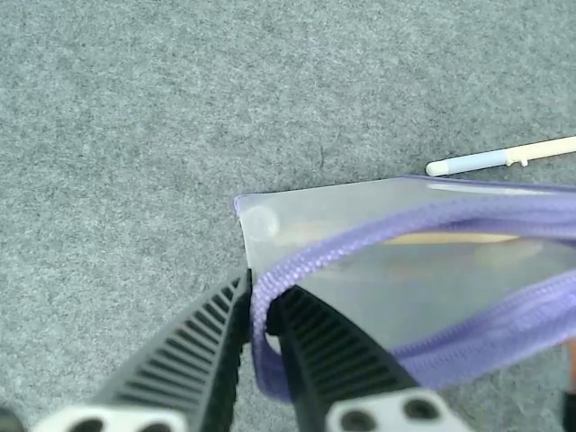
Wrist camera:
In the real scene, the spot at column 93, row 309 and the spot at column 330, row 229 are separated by seventeen centimetres, point to point.
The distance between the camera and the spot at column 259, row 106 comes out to thirty-two centimetres.
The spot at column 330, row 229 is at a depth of twenty-eight centimetres.
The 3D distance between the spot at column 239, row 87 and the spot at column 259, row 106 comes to two centimetres.
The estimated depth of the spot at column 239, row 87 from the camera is thirty-two centimetres.
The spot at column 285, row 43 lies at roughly thirty-three centimetres from the camera.
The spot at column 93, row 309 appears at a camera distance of twenty-eight centimetres.
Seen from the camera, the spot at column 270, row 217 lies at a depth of twenty-nine centimetres.
